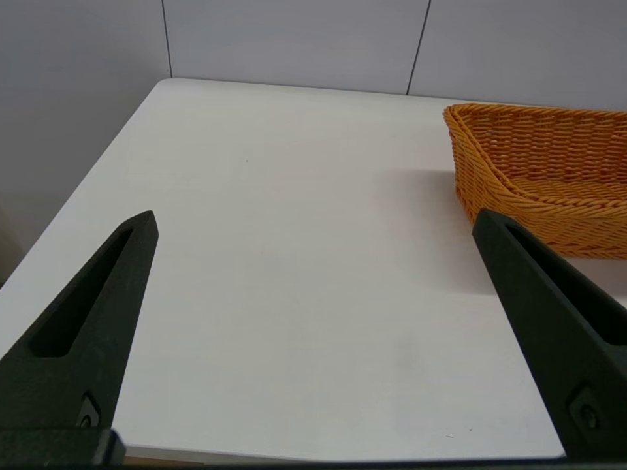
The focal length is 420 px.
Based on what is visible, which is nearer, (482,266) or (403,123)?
(482,266)

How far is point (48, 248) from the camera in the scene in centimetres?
36.5

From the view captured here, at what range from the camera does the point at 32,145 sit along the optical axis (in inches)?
30.46

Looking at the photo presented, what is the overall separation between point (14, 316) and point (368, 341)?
0.904 feet

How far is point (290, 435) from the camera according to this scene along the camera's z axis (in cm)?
27.3

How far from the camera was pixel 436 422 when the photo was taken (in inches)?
11.54

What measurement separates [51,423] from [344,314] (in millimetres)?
302

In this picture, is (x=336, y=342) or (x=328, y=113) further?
(x=328, y=113)

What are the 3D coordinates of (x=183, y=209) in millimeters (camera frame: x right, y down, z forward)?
(-136, -27, 433)

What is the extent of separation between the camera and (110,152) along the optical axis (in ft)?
1.636

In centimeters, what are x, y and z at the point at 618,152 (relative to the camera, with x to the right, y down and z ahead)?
(36.9, -10.0, 52.8)

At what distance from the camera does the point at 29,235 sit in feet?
3.057

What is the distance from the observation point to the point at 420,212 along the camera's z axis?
18.86 inches

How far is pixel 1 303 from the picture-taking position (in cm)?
31.4

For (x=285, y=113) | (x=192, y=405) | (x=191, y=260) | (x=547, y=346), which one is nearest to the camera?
(x=547, y=346)

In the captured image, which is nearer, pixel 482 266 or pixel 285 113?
pixel 482 266

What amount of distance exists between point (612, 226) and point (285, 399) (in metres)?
0.323

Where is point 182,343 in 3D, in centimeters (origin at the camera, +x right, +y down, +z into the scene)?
(-10.0, 8.3, 31.5)

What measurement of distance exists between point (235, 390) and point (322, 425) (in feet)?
0.212

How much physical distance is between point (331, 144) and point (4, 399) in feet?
1.764

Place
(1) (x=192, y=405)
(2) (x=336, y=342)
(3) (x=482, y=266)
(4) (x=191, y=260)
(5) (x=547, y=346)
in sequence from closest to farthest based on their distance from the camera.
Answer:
(5) (x=547, y=346), (1) (x=192, y=405), (2) (x=336, y=342), (4) (x=191, y=260), (3) (x=482, y=266)

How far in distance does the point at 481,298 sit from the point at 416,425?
0.484 ft

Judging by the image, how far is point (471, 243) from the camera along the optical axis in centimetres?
44.9
